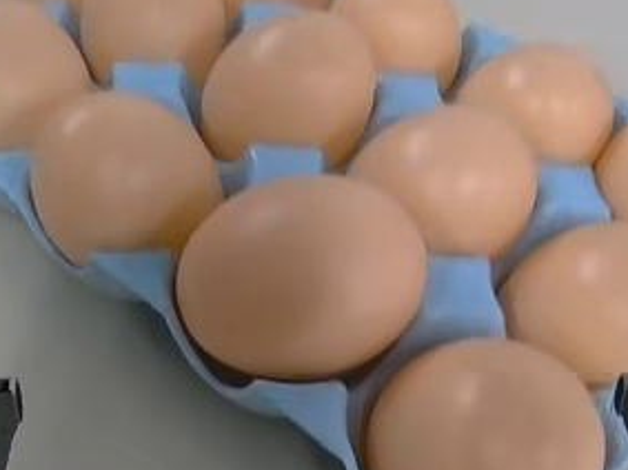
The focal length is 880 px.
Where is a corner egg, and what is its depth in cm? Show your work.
Location: (123, 171)
Endpoints: (33, 185), (213, 163)
Size in the image = √((213 - 33)² + (185 - 163)²) = 181 px
Physical size ≈ 3.8 cm
Distance = focal length · physical size / size in the image = 880 · 3.8 / 181 = 18.5 cm
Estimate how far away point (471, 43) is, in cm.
24.4
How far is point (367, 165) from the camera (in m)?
0.193
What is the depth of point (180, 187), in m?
0.183
